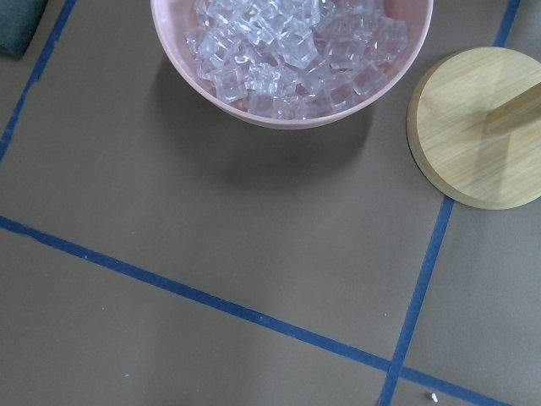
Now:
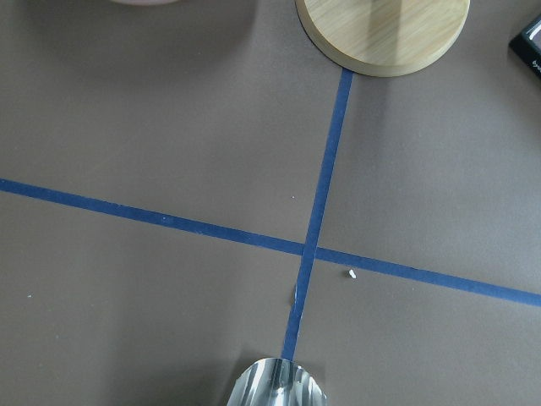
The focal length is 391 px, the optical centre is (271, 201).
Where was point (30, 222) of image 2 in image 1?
[136, 304]
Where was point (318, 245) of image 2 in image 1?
[404, 364]
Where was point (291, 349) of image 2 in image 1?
out of view
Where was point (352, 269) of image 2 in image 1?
[434, 392]
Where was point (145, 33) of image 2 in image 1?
[264, 140]
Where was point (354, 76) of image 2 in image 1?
[455, 204]
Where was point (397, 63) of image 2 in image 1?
[499, 200]
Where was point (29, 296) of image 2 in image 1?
[126, 375]
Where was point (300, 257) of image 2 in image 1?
[386, 374]
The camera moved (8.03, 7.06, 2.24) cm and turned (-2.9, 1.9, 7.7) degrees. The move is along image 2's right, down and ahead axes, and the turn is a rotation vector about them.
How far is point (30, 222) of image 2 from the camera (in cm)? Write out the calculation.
Match in image 1: (136, 304)
Lens distortion: small
Corrected for the turn = (136, 304) rotated by (2.9, -1.9, -7.7) degrees = (137, 302)
Disparity in x = 137 - 30 = 107 px
Pixels from centre = 137 - 271 = -134 px
Depth = (focal length * move right - pixels from centre * move ahead) / disparity = (391 * 8.03 - (-134) * 2.24) / 107 = (3139.73 - (-300.16)) / 107 = 3439.89 / 107 = 32.1 cm
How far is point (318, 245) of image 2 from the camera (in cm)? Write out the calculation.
Match in image 1: (404, 364)
Lens distortion: small
Corrected for the turn = (404, 364) rotated by (2.9, -1.9, -7.7) degrees = (406, 322)
Disparity in x = 406 - 318 = 88 px
Pixels from centre = 406 - 271 = 135 px
Depth = (focal length * move right - pixels from centre * move ahead) / disparity = (391 * 8.03 - 135 * 2.24) / 88 = (3139.73 - 302.4) / 88 = 2837.33 / 88 = 32.2 cm
